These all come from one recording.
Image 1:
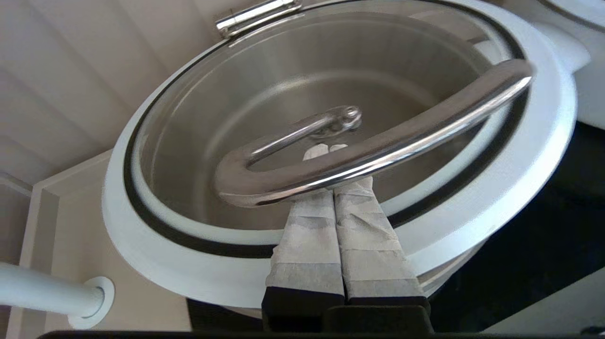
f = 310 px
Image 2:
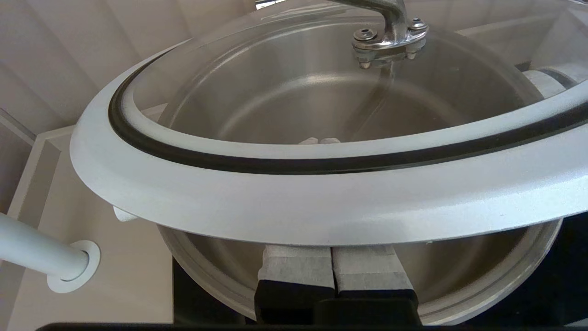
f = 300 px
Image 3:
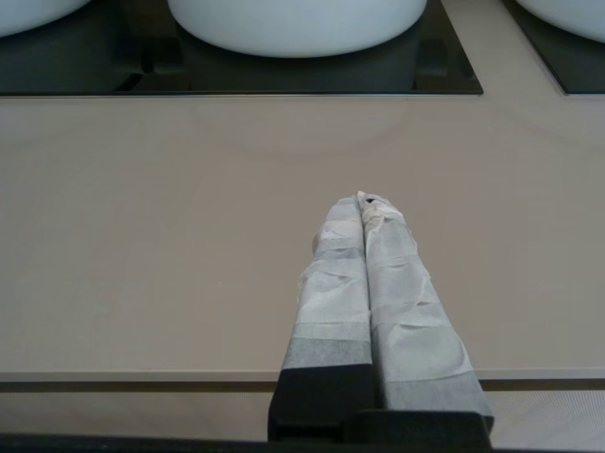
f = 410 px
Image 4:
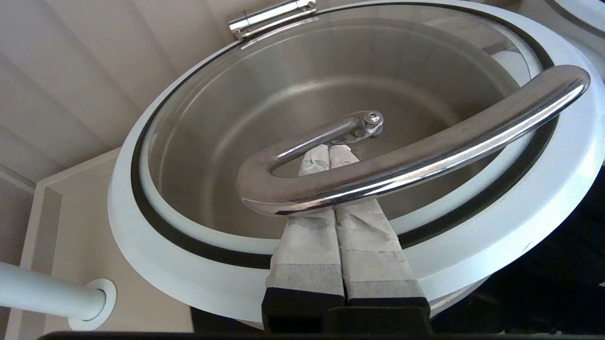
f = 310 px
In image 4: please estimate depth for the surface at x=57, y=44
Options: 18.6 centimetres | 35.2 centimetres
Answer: 35.2 centimetres
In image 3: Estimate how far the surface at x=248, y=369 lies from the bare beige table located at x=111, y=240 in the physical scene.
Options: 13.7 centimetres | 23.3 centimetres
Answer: 13.7 centimetres
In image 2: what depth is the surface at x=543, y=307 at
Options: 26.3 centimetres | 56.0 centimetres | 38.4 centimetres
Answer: 26.3 centimetres
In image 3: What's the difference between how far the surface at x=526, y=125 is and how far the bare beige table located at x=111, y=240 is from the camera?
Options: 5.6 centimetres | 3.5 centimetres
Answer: 5.6 centimetres
